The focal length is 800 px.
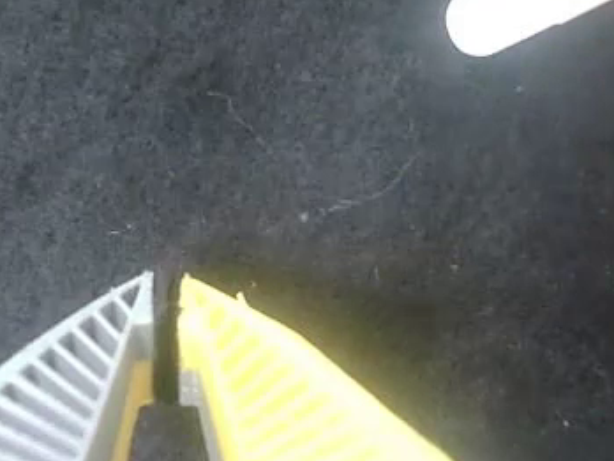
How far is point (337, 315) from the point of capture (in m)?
0.15

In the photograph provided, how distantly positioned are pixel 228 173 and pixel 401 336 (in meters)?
0.04

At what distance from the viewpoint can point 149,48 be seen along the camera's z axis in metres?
0.15

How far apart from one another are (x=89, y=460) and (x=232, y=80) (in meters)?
0.08

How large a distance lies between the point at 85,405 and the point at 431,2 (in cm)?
9.2

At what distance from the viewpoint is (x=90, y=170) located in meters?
0.15

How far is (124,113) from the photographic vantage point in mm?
148

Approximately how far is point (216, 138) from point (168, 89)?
1.3 cm

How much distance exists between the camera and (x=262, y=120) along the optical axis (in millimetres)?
147

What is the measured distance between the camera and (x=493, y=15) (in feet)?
0.47

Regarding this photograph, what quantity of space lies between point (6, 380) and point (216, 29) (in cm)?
7.5

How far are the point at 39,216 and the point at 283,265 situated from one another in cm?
4.7

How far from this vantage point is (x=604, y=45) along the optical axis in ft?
0.47

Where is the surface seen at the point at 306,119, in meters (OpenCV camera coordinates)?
(0.000, -0.020, 0.146)

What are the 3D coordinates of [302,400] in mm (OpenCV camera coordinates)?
(-1, 21, 102)

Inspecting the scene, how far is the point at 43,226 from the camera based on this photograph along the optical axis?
15.0cm

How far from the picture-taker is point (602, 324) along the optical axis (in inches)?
5.75

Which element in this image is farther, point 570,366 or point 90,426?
point 570,366

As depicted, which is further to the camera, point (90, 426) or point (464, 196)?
point (464, 196)

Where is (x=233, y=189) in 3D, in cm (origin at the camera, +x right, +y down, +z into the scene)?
(-1.4, -0.8, 14.8)

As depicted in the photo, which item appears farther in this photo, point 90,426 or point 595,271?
point 595,271
